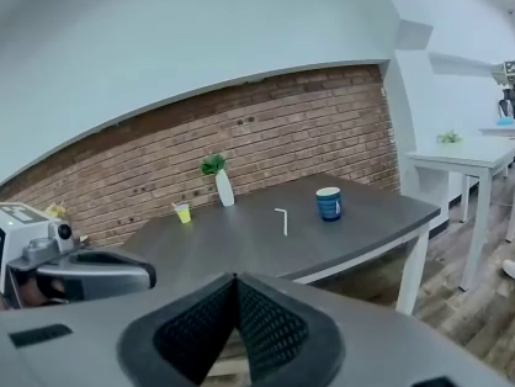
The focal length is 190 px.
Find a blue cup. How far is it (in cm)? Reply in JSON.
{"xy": [328, 197], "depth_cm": 53.1}
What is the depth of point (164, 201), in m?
1.189
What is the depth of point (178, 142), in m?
1.137
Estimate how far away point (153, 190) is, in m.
1.176
